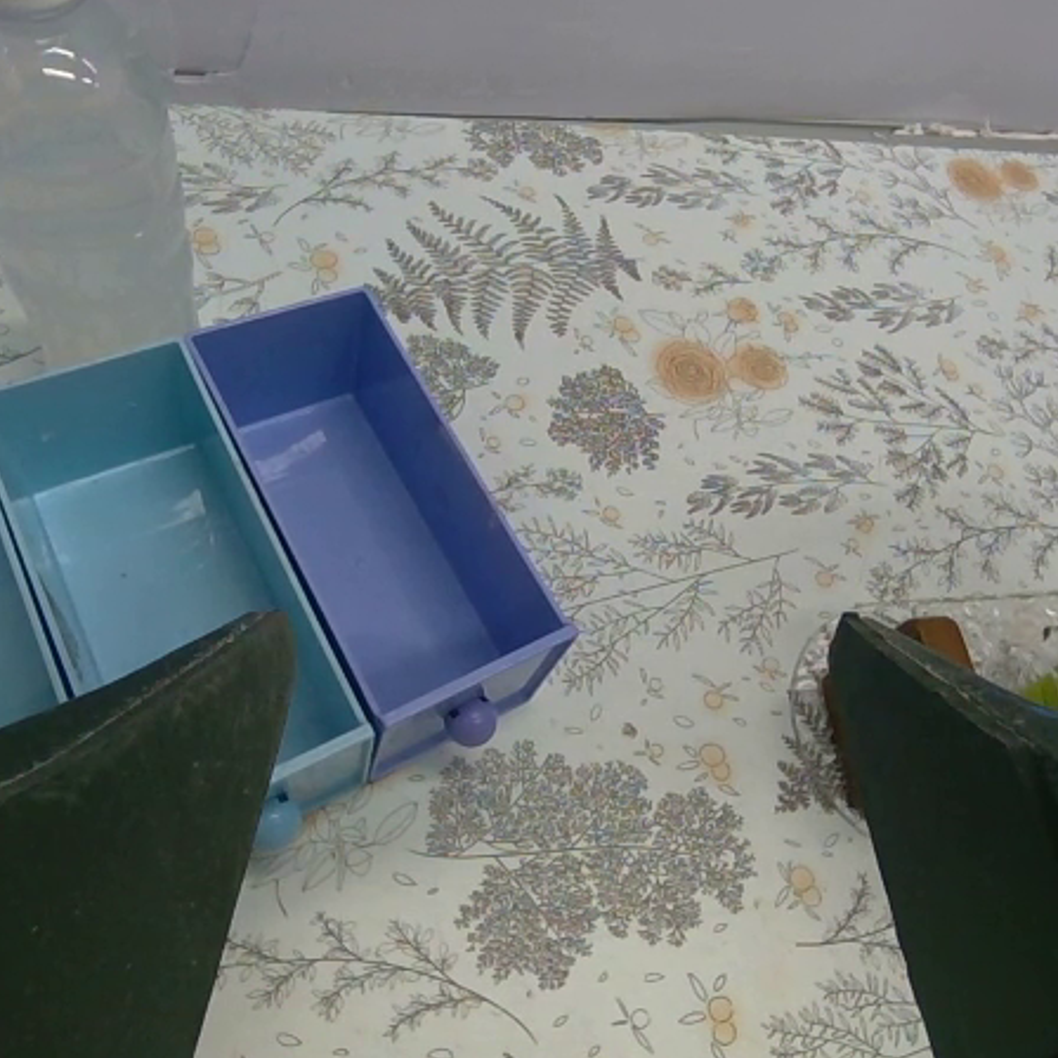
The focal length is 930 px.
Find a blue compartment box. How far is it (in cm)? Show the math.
Position in the image: (445, 624)
Endpoints: (302, 305), (490, 735)
Size in the image = sqrt((490 - 302)^2 + (735 - 305)^2) = 469 px
Physical size ≈ 18.1 cm
Depth = focal length * physical size / size in the image = 930 * 18.1 / 469 = 35.9 cm
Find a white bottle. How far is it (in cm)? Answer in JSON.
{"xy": [48, 86], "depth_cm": 25.8}
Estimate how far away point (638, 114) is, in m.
0.59
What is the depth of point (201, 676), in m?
0.12
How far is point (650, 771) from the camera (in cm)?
38.1
